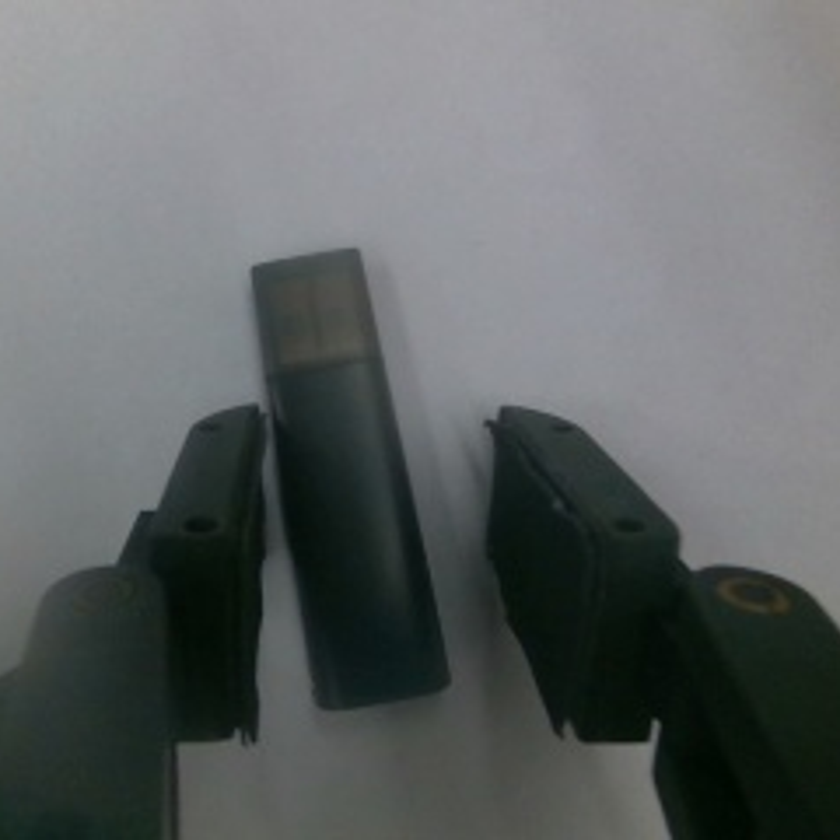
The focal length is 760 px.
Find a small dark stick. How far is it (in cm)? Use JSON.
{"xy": [351, 491], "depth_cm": 10.3}
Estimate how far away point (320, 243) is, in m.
0.114
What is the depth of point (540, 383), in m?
0.110
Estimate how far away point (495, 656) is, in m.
0.108
